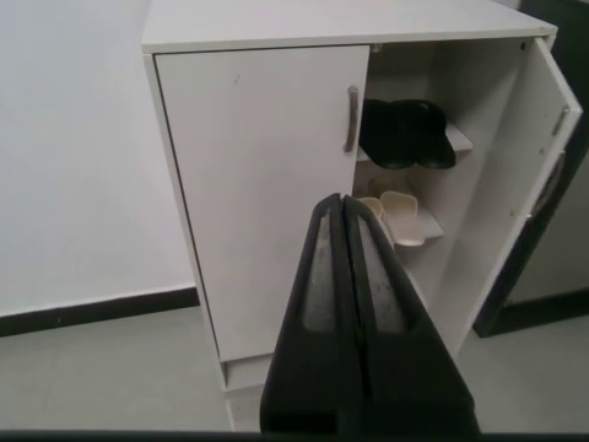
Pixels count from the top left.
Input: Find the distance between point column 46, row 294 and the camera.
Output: 978 mm
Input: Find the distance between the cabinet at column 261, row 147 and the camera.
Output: 514 mm
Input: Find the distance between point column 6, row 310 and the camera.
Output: 983 mm
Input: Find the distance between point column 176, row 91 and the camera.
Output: 442 mm
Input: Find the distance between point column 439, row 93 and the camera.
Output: 778 mm
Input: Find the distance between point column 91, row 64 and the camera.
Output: 678 mm
